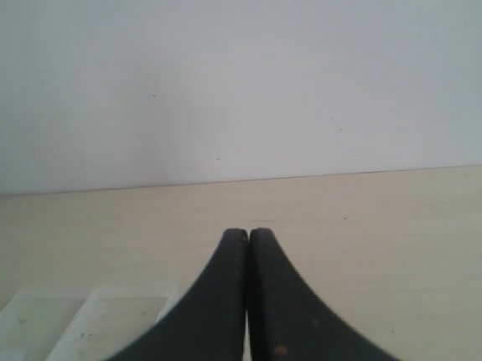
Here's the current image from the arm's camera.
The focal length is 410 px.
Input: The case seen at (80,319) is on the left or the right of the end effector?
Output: left
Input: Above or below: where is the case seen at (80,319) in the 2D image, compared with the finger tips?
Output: below
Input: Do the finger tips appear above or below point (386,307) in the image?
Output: above
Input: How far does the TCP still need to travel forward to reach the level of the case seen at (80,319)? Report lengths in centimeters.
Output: 24.2
